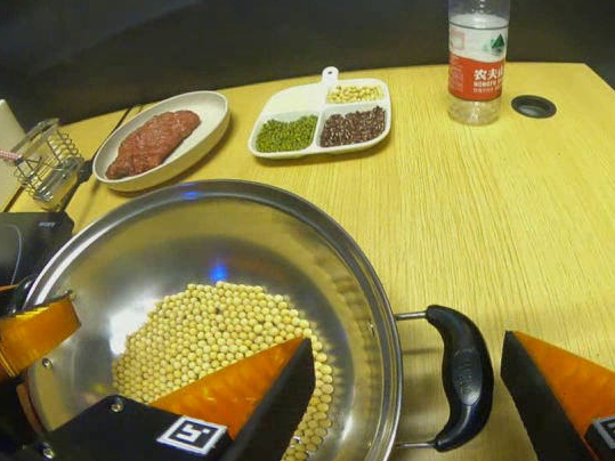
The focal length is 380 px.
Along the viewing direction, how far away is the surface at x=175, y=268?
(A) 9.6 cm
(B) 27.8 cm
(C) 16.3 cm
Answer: (B)
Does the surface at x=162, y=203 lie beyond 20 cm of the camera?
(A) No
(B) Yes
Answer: (B)
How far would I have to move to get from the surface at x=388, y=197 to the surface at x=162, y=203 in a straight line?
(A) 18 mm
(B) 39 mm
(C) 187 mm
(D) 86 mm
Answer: (C)
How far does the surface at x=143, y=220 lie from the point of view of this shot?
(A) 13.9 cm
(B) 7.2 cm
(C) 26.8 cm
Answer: (C)
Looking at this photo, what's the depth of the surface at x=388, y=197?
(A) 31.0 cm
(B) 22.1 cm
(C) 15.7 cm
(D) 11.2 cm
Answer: (A)
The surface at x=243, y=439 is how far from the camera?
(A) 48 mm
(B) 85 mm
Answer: (B)
